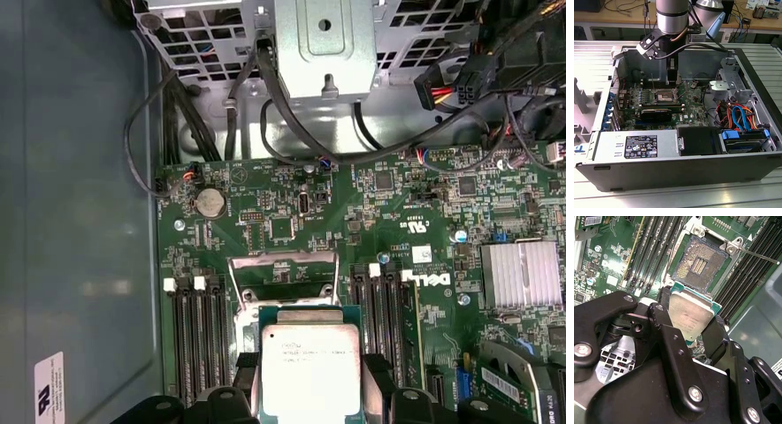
<question>Who's closer to the camera, the green board at [264, 212] or the cpu at [311, 371]? Answer in a sentence.</question>
<answer>The cpu is the nearer one.</answer>
<question>Length of the straight line joining the spot at pixel [432, 31] and the green board at [264, 212]? Answer in a sentence.</question>
<answer>My estimate is 0.156 meters.</answer>
<question>I want to know how far the motherboard at [291, 221] is from the camera. Answer in a sentence.</question>
<answer>That's 0.247 meters.</answer>
<question>Looking at this photo, what's the depth of the spot at pixel [81, 362]? Tell me briefly.</question>
<answer>Close to 0.158 meters.</answer>
<question>Tell me the distance from the camera to the spot at pixel [432, 31]. Answer in a sentence.</question>
<answer>The camera is 0.212 meters from the spot at pixel [432, 31].</answer>
<question>Looking at this photo, is the spot at pixel [274, 370] or the spot at pixel [542, 218] farther from where the picture was taken? Answer in a sentence.</question>
<answer>My answer is the spot at pixel [542, 218].</answer>
